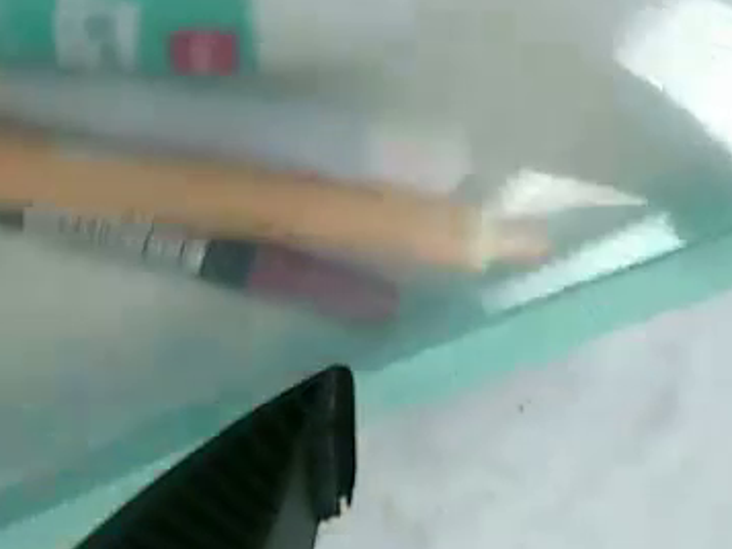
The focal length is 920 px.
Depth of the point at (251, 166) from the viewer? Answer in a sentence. It's 168 mm away.
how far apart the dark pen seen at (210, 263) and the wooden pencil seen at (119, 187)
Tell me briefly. Somewhere around 21 mm.
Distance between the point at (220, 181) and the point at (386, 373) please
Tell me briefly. Around 49 mm.
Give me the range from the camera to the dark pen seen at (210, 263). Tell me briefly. Close to 173 mm.
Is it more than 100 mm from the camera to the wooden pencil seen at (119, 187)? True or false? true
